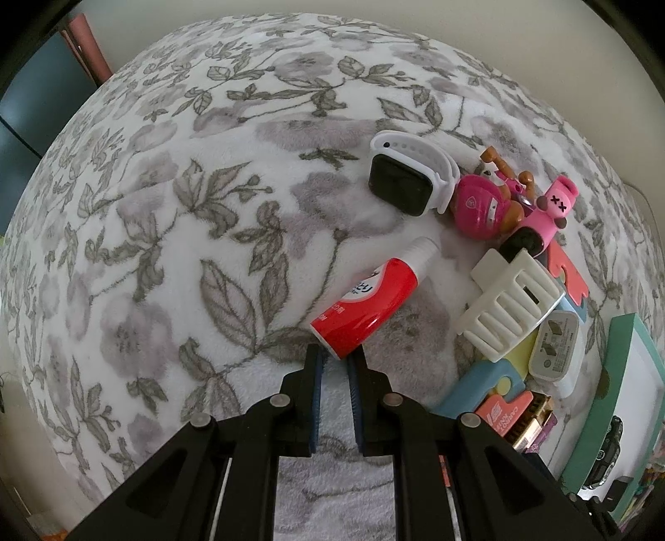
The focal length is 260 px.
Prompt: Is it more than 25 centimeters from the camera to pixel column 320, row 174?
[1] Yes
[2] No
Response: [2] No

